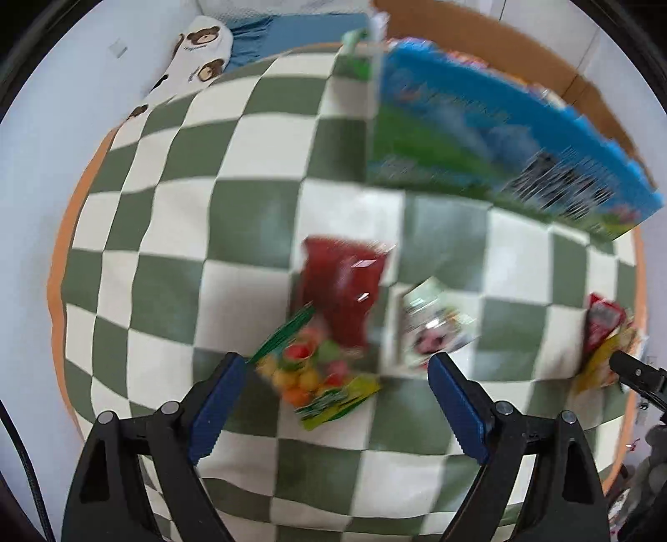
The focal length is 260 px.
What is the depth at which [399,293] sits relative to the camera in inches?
7.15

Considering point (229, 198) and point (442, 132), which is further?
point (229, 198)

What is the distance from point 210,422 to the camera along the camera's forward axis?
73 mm

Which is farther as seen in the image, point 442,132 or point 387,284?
point 387,284

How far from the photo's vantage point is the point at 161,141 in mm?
204

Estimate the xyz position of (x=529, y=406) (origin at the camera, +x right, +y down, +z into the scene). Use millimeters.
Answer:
(187, 118, 169)

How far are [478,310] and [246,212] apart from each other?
20.2cm

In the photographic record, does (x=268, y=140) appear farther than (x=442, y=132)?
Yes

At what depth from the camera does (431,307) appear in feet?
0.591

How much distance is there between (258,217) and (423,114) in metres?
0.142

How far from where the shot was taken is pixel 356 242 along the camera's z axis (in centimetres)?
18.3

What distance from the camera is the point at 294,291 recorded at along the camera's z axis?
185mm

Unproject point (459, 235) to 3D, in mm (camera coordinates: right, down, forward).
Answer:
(99, -37, 181)

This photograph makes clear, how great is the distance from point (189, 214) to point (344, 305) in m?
0.159

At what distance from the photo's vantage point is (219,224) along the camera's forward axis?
0.196 m

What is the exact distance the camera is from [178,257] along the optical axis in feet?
0.656

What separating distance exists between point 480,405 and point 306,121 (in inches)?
9.40

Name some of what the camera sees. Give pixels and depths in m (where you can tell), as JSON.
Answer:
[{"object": "red packet", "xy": [343, 287], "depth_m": 0.181}, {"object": "round orange table", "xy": [58, 267]}, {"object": "bear-print cloth", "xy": [200, 54]}, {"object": "white packet", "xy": [433, 327], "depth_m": 0.179}, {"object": "fruit-candy packet", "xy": [310, 377], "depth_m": 0.178}]
